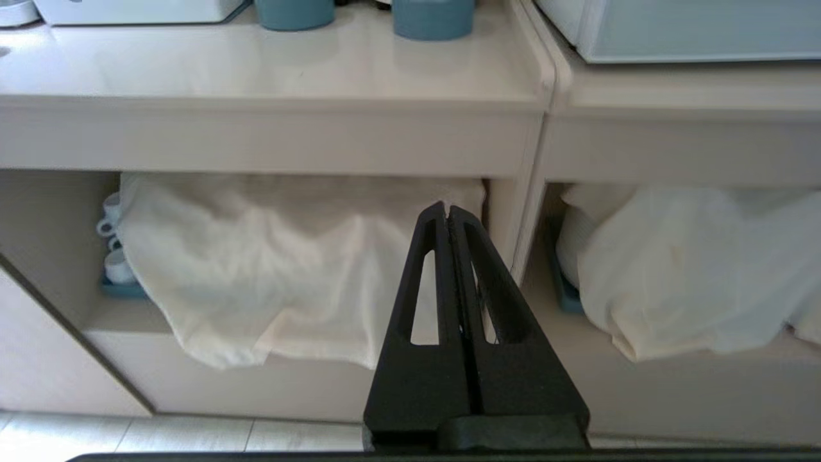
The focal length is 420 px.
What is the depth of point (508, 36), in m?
0.588
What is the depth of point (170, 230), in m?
0.789
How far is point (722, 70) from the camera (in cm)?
49.9
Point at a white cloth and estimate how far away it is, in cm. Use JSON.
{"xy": [266, 254], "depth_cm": 76.6}
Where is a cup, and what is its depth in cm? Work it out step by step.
Position in the image: (120, 276)
Opposite edges: (109, 253), (124, 284)
Size in pixels = sqrt((124 - 109)^2 + (284 - 253)^2) = 34 px
Actual size ≈ 7.1 cm
Depth = focal length * actual size / size in pixels = 420 * 7.1 / 34 = 87.7 cm
